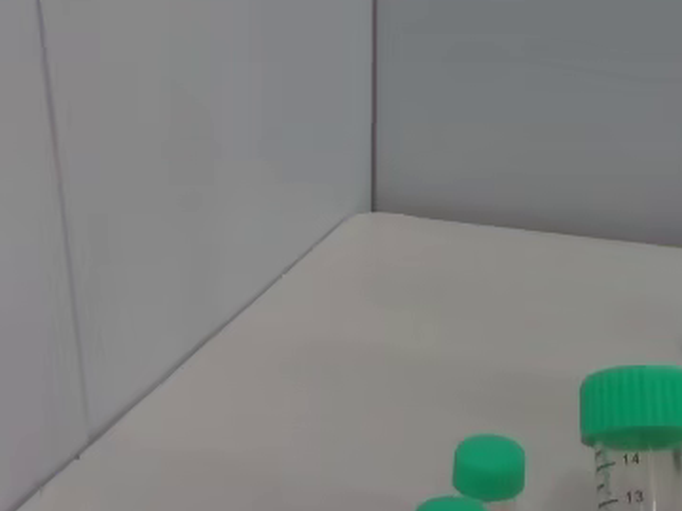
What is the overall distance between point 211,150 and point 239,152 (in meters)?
0.034

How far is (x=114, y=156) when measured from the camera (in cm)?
52.7

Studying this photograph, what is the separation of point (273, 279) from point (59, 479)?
9.32 inches

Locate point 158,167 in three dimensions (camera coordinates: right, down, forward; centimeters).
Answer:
(-8.7, -4.2, 56.3)

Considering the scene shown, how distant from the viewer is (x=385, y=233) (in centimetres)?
81.2

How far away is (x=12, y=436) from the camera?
1.595 ft

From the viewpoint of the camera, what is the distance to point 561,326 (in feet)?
2.214

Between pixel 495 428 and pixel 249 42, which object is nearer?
pixel 495 428

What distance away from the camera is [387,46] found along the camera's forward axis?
816 mm

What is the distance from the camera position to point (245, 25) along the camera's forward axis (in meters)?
0.626

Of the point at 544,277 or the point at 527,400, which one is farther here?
the point at 544,277

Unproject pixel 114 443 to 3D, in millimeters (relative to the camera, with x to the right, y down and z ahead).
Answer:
(-107, 89, 546)

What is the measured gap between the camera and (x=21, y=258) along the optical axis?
0.473m

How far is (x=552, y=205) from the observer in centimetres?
81.9

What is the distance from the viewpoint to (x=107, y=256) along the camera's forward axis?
533 mm

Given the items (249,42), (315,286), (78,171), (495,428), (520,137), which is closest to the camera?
(78,171)

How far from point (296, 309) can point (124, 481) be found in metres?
0.201

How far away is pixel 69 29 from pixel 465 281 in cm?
33.7

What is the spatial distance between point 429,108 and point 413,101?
0.48 inches

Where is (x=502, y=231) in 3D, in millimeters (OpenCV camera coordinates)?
(115, -17, 819)

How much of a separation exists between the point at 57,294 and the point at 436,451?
7.39 inches

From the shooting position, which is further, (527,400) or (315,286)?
(315,286)

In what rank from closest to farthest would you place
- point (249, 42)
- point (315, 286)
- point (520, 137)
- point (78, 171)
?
point (78, 171) < point (249, 42) < point (315, 286) < point (520, 137)
